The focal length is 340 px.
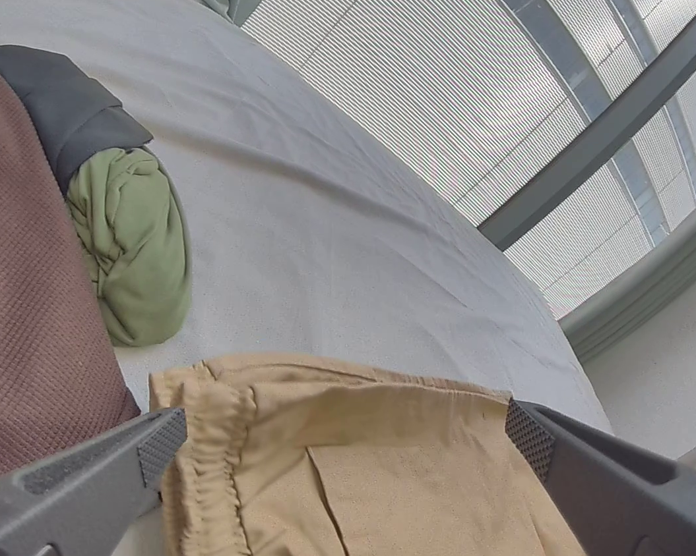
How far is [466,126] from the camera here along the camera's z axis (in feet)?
3.837

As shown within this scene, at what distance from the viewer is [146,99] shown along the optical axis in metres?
0.301

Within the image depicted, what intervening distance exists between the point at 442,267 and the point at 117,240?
0.569 m

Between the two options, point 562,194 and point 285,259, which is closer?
point 285,259

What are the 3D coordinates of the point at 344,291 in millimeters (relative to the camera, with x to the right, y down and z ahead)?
(-3, 14, 365)

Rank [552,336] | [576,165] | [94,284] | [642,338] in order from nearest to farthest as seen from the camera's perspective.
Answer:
1. [94,284]
2. [552,336]
3. [576,165]
4. [642,338]

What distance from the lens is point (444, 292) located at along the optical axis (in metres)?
0.567

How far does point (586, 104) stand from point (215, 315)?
1.568 metres

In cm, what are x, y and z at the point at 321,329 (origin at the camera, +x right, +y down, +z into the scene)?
(-2.3, 4.6, 30.5)

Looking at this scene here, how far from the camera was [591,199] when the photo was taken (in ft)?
4.305

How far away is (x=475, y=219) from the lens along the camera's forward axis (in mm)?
1452

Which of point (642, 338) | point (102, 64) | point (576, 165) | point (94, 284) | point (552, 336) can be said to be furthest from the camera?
point (642, 338)

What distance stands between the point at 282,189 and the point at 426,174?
102.1 cm

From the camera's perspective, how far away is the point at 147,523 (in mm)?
127

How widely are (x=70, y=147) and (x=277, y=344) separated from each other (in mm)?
197

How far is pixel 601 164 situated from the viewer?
117.2cm

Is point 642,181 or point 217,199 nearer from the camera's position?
point 217,199

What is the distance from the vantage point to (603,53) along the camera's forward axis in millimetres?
974

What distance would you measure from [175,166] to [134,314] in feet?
0.579

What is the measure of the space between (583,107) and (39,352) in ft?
5.444

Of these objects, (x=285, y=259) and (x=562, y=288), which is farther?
(x=562, y=288)

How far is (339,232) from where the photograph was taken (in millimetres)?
438

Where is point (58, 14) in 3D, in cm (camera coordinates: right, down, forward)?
(-36.1, -31.6, 26.0)
